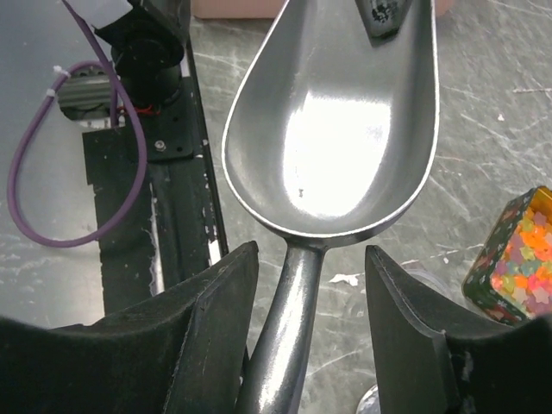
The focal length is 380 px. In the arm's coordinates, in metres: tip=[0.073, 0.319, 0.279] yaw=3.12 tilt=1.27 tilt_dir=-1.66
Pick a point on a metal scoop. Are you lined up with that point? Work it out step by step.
Metal scoop: at (331, 131)
Going straight down, the gripper lands at: (309, 252)
Gap right in the image ≈ 0.011 m
Gap up in the image ≈ 0.059 m
Image right, in the arm's axes = (cos(yaw), sin(yaw)) = (cos(3.12), sin(3.12)) = (-1.000, 0.022)
Image up, in the arm's axes = (-sin(yaw), cos(yaw)) = (-0.022, -1.000)
Move = gap right × image right + gap up × image up = 0.011 × (-1.000, 0.022) + 0.059 × (-0.022, -1.000) = (-0.012, -0.059) m
Target = tip + move = (0.073, 0.319) + (-0.012, -0.059) = (0.061, 0.260) m
Length of the move = √((-0.012)² + (-0.059)²) = 0.060 m
Lined up (within 0.02 m)? 0.060 ≥ 0.02, so no
